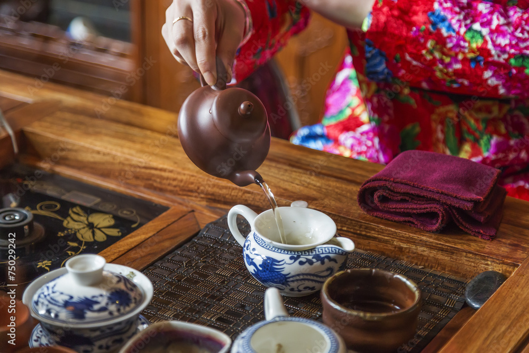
Find the distance between the clay teapot and the camera. Give it in centimetres. Leave out the unit. Answer: 81.9
Need to know the nearer one: the white gaiwan lid located at 86,293 or the blue and white porcelain cup located at 297,250. Answer: white gaiwan lid
distance from the white gaiwan lid located at 86,293 to the clay teapot located at 225,131 in centimetres? Leave out the unit. Answer: 23.1
